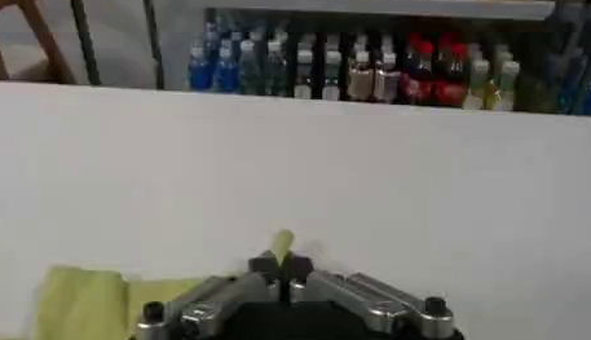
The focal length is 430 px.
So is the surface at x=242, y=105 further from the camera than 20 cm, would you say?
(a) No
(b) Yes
(b) Yes
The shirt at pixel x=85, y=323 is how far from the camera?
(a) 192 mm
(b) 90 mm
(a) 192 mm
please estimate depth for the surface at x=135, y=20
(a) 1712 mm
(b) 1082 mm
(a) 1712 mm
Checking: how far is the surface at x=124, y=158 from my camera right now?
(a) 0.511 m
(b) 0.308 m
(b) 0.308 m
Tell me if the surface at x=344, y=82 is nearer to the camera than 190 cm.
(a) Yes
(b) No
(a) Yes
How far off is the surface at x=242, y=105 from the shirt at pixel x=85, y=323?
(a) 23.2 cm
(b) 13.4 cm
(a) 23.2 cm
